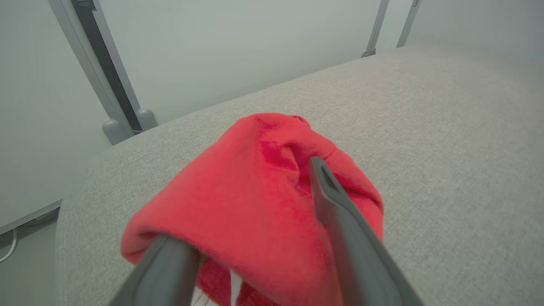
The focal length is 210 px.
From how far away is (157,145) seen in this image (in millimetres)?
262

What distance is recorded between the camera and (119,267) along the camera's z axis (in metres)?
0.156

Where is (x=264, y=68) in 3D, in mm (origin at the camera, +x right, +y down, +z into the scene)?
(-17, -285, 709)

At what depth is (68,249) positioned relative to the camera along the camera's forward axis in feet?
0.593

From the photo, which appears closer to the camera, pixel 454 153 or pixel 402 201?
pixel 402 201

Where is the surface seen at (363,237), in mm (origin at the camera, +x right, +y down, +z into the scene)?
(29, 26, 63)

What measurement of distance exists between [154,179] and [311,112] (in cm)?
21.3

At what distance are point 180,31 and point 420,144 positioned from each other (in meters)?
0.542

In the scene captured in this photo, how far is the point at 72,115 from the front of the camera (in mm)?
444

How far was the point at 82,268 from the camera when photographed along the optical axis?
0.534 feet

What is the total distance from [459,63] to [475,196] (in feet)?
1.413

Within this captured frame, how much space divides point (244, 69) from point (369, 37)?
0.711m

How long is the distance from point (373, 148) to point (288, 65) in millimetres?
626

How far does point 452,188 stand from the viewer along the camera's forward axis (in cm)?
18.9

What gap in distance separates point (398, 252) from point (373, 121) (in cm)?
17.0

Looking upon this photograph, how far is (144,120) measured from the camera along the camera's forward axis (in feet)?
1.793

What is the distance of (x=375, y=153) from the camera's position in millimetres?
224

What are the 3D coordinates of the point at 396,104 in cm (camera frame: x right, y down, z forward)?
(18.6, -6.9, 29.9)

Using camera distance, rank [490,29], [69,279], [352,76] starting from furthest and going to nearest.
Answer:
[490,29]
[352,76]
[69,279]

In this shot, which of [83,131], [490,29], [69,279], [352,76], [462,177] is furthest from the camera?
[490,29]

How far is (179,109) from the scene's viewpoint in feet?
1.990

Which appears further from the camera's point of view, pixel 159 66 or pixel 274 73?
pixel 274 73

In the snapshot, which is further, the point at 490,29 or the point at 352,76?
the point at 490,29
